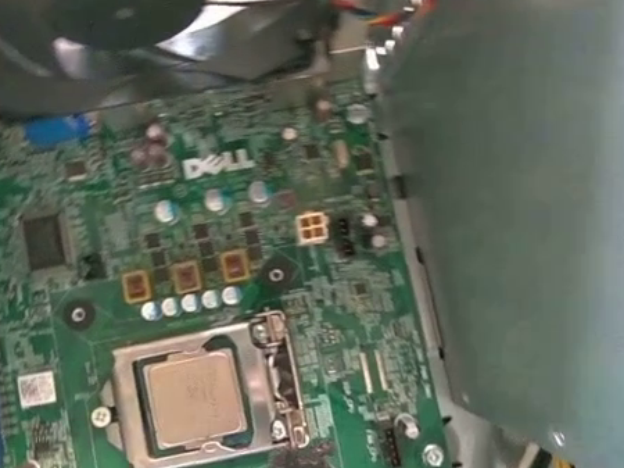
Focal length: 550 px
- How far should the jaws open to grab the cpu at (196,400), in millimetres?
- 33 mm
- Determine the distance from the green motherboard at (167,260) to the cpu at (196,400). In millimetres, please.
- 52 mm
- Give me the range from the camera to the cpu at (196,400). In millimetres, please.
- 195 mm
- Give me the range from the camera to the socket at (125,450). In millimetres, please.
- 197 mm
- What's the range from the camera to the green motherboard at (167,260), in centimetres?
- 20.5 cm
